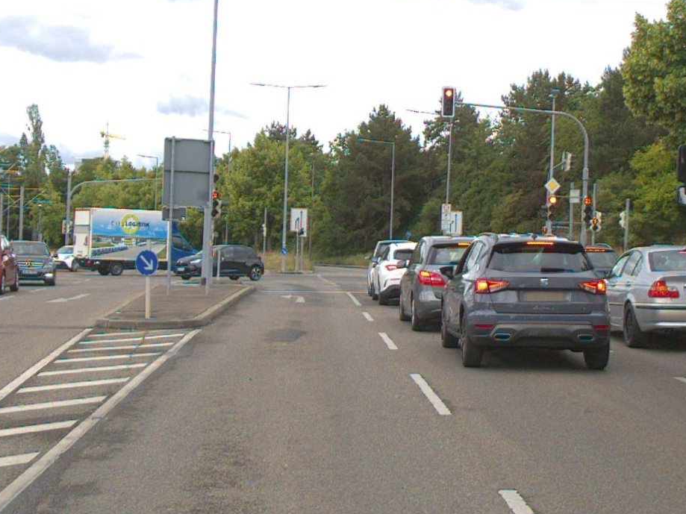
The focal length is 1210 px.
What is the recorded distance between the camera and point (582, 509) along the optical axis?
6979 mm

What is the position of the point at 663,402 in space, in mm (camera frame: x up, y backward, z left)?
(-1297, -11339, -2999)

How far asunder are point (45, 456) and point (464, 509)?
3.13 meters

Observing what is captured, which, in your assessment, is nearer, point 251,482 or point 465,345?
point 251,482

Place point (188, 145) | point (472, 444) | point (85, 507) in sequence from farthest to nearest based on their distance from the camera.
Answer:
point (188, 145) → point (472, 444) → point (85, 507)

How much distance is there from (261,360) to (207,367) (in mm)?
1102

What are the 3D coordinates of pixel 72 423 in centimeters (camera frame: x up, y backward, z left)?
(-128, -973, 218)

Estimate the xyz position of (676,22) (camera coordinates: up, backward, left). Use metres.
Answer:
(5.49, -29.48, -8.17)

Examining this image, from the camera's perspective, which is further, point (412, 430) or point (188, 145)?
point (188, 145)

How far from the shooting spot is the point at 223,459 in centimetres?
830

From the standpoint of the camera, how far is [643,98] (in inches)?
1173

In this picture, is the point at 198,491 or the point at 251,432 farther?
the point at 251,432

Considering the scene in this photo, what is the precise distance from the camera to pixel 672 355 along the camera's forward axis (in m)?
16.3

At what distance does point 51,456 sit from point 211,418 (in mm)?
1957

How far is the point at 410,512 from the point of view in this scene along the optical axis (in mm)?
6718

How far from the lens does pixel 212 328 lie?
20071 mm

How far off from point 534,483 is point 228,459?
210cm

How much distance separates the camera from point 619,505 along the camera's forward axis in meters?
7.08

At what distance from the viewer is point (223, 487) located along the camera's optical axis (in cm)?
737

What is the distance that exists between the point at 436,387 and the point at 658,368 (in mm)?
3567

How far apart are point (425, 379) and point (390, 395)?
1.26 metres

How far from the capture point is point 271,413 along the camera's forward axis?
407 inches

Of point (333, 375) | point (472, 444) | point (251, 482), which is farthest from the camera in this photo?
point (333, 375)
